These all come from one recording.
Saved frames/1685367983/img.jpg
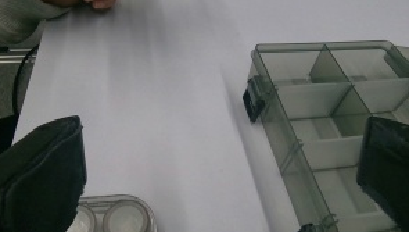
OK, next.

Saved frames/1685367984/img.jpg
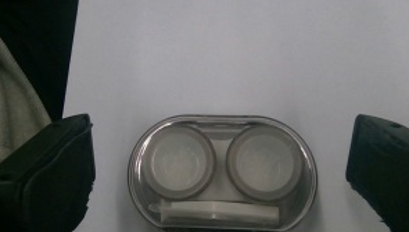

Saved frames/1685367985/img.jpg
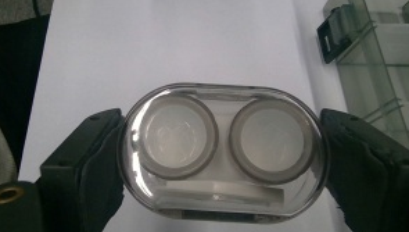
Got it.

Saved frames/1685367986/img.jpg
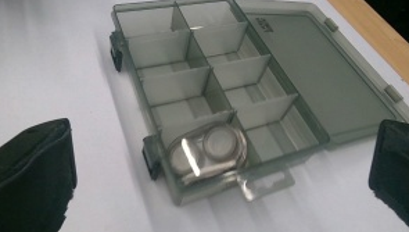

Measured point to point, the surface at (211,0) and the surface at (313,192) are twenty-two centimetres apart.
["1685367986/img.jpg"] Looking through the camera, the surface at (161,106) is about twenty-eight centimetres away.
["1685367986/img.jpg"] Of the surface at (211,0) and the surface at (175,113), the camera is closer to the surface at (175,113).
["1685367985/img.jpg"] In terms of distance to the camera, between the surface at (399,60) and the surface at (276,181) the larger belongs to the surface at (399,60).
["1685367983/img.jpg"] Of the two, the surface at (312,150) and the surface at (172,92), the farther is the surface at (172,92).
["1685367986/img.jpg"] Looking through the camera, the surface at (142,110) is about twenty-seven centimetres away.
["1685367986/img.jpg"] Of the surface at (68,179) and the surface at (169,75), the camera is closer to the surface at (68,179).
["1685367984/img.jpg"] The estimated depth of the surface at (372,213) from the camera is eleven centimetres.
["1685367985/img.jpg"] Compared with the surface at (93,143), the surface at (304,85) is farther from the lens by thirteen centimetres.
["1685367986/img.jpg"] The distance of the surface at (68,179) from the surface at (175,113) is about twenty centimetres.
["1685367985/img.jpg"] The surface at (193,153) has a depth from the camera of eight centimetres.
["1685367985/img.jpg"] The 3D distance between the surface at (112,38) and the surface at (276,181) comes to sixteen centimetres.
